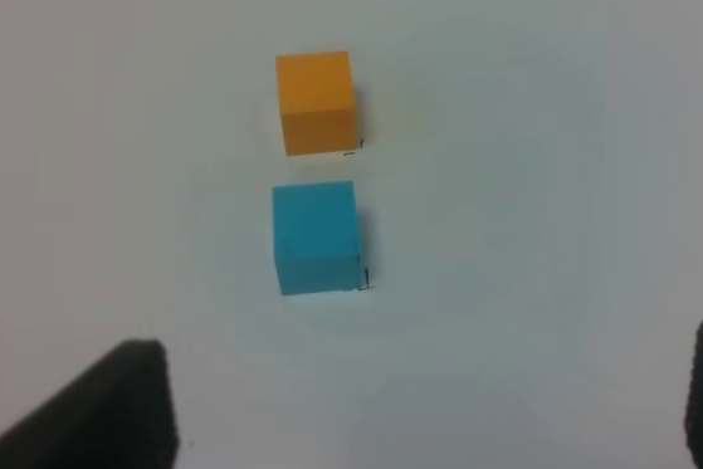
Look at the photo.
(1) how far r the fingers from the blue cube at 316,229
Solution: 241 millimeters
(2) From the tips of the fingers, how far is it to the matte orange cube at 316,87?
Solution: 297 millimeters
